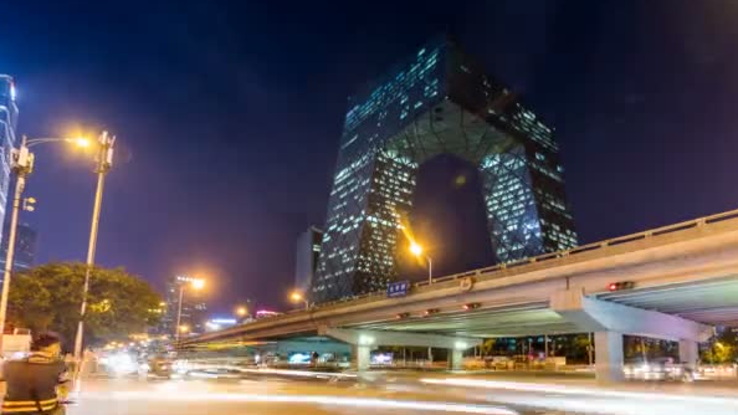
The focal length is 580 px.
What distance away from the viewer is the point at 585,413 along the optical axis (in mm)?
16993

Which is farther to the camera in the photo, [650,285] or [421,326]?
[421,326]

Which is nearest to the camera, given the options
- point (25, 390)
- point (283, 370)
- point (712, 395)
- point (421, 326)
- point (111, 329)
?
point (25, 390)

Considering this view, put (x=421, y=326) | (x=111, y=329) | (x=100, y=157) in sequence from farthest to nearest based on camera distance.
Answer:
1. (x=421, y=326)
2. (x=111, y=329)
3. (x=100, y=157)

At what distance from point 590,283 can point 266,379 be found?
66.0 ft

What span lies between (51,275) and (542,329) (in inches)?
1849

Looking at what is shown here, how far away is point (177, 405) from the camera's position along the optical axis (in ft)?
54.1

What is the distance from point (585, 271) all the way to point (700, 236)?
24.4 ft

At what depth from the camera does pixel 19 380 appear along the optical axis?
5.75 meters

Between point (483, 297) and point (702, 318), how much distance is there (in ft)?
69.1

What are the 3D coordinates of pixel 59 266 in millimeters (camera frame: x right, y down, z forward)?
(-22122, 4215, 41259)

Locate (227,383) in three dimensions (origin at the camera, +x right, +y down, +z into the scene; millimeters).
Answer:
(-7207, 8988, 29598)

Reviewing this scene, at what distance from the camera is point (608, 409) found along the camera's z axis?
1833 centimetres

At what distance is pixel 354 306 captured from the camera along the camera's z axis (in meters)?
58.1

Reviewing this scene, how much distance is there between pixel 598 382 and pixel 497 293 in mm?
8628

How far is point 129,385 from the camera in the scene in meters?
24.8

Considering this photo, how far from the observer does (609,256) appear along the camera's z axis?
3189cm

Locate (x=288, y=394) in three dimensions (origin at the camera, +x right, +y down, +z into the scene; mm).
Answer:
(-3088, 7209, 22330)

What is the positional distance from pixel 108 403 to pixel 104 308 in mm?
19284

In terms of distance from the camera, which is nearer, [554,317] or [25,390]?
[25,390]

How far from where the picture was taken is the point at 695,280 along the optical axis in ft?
93.0

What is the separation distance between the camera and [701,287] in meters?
31.4
